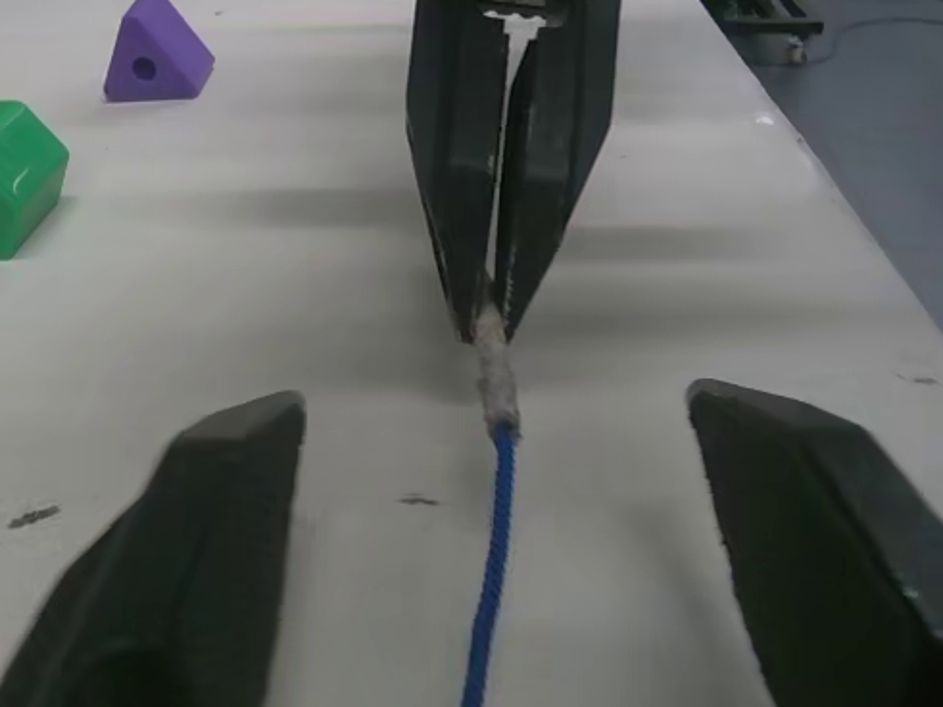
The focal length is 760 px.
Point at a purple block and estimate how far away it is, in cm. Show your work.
Location: (164, 62)
Edges: (118, 40), (212, 66)
Size in pixels = sqrt((212 - 118)^2 + (66 - 40)^2) = 98 px
Real size: about 3.3 cm
Depth = focal length * real size / size in pixels = 760 * 3.3 / 98 = 25.6 cm
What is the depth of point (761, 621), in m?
0.077
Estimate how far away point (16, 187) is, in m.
0.175
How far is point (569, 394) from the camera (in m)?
0.139
